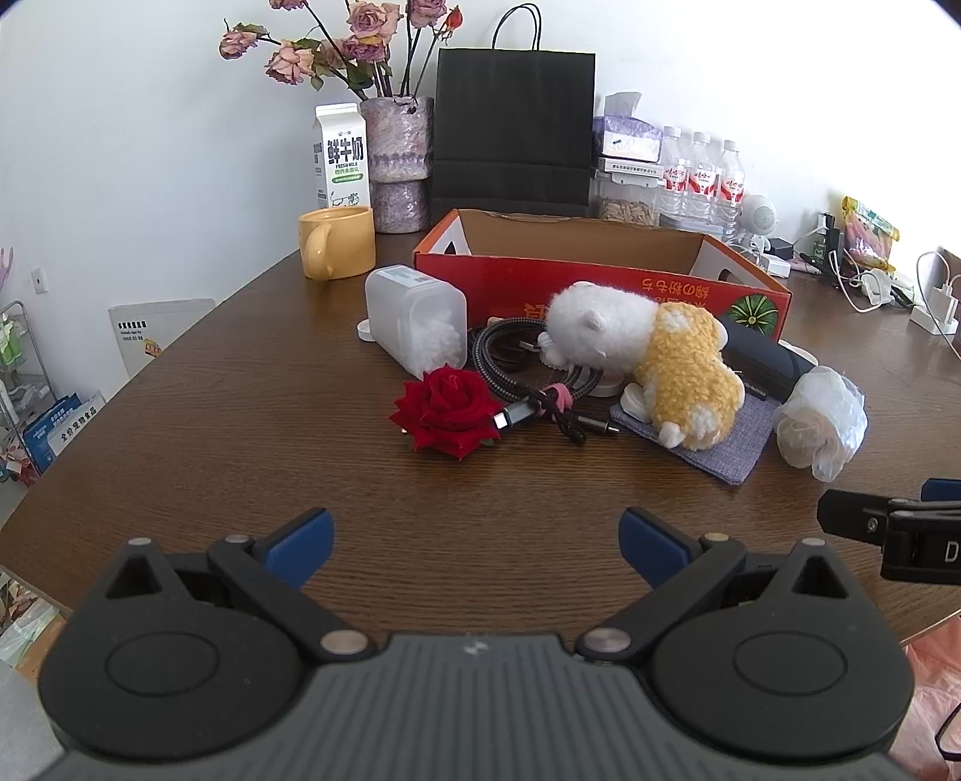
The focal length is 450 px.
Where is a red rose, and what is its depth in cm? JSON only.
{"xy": [448, 410], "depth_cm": 24.2}
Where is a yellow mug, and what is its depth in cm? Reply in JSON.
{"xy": [335, 237], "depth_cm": 48.3}
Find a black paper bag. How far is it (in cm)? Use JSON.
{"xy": [512, 115], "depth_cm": 60.8}
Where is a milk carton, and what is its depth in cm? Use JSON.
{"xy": [338, 125], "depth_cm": 57.4}
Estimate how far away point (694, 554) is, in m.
0.093
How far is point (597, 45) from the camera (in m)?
0.600
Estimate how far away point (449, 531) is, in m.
0.206
